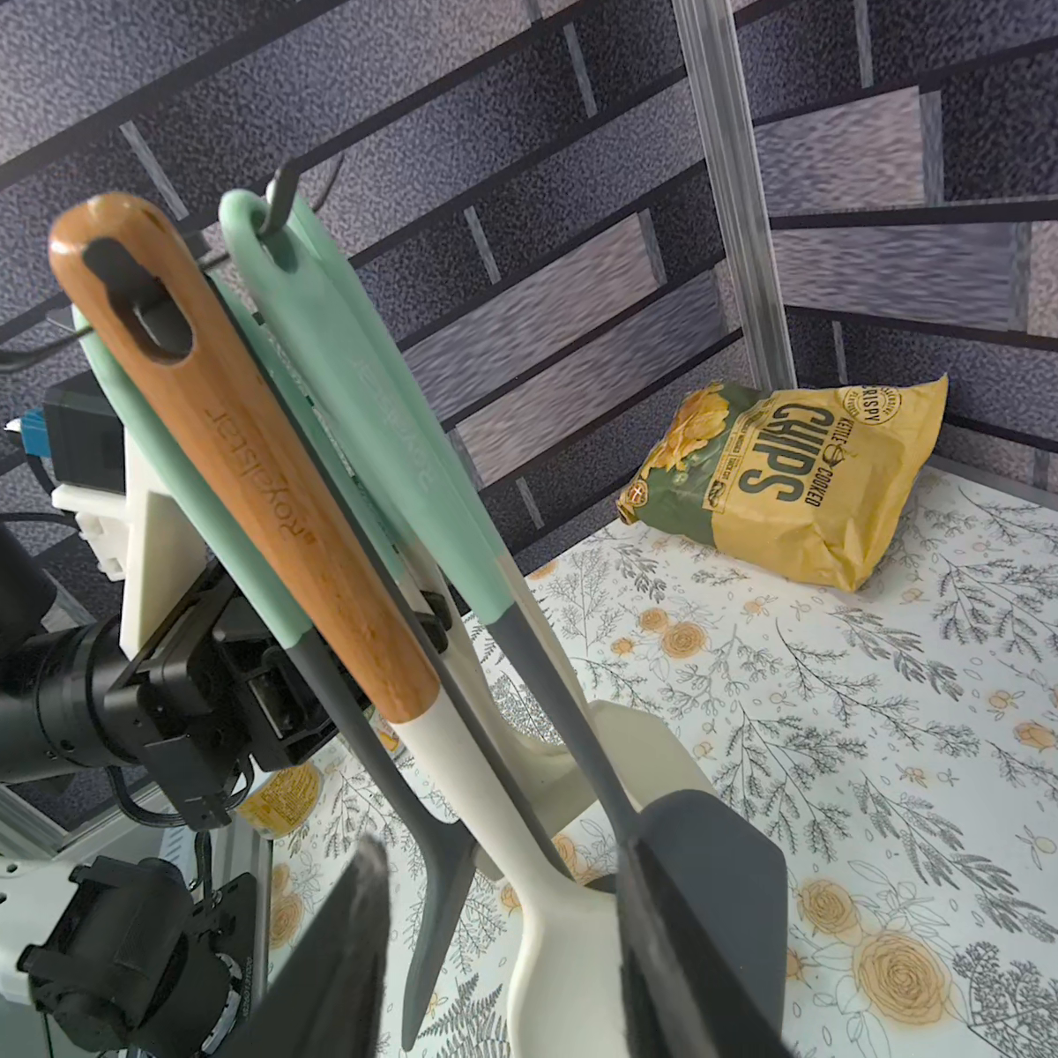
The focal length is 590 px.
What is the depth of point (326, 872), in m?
0.505
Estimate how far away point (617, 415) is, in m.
0.714
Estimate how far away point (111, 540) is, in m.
0.210
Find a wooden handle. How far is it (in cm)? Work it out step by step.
Pixel: (206, 391)
Endpoints: (211, 487), (292, 427)
Size in pixels = √((292 − 211)² + (487 − 427)²) = 101 px
Physical size ≈ 2.0 cm
Depth = focal length × physical size ÷ size in pixels = 590 × 2.0 ÷ 101 = 11.7 cm
